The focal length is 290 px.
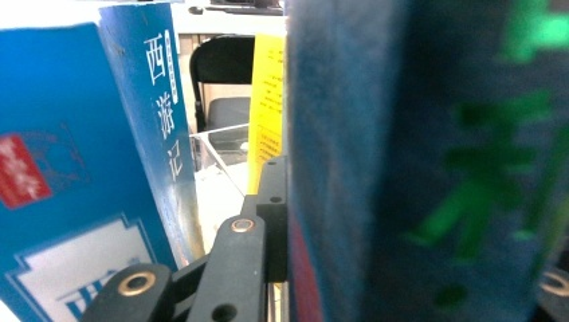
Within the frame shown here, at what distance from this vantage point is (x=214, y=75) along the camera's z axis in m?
0.925

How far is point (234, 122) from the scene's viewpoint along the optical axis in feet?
3.708

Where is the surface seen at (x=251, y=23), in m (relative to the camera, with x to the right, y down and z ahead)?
(-0.152, -0.630, 1.327)

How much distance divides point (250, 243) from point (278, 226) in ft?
0.051

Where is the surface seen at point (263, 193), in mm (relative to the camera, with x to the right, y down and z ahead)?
(-7, 11, 94)

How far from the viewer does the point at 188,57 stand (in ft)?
4.354

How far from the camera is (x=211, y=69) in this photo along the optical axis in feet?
2.968

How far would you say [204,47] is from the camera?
33.43 inches

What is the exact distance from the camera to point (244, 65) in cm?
90.5

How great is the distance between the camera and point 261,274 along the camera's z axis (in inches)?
2.57

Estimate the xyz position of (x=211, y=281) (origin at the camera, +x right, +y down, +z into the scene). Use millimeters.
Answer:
(-16, 26, 63)

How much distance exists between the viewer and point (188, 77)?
1.369 meters

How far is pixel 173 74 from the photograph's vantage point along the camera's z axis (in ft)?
0.581
